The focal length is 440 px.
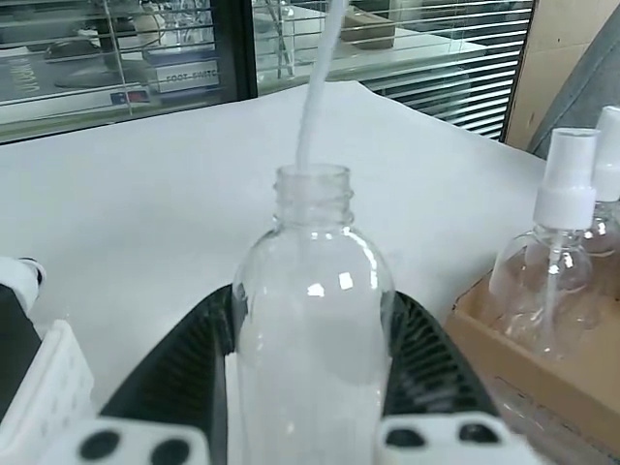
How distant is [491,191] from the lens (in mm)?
444

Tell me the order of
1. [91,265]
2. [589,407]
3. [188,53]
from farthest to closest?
1. [188,53]
2. [91,265]
3. [589,407]

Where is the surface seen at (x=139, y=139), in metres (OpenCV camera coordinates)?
(-0.217, -0.113, 0.527)

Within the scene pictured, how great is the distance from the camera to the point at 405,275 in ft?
1.08

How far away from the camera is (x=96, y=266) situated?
0.33 metres

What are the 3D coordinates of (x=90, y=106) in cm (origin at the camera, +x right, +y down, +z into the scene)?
(-37.6, -20.9, 72.0)

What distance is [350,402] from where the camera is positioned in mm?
131

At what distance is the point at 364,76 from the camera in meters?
1.00

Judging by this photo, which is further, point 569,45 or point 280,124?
point 569,45

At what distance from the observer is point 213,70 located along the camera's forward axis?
0.78m

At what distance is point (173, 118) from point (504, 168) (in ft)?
1.38

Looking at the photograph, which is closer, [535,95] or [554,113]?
[554,113]

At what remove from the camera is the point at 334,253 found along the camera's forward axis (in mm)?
122

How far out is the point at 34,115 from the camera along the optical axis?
68.3cm

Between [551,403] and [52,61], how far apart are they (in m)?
0.78

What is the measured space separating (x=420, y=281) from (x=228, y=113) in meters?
0.40

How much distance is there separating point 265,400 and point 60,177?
0.41 meters

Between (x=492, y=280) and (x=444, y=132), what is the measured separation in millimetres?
367

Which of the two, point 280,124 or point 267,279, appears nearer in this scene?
point 267,279

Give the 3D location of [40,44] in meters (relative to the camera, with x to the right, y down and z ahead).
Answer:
(-0.421, -0.285, 0.656)

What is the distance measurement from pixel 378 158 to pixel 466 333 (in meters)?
0.30

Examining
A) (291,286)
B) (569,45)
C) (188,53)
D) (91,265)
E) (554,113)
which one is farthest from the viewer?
(569,45)

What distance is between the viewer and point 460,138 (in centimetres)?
55.6
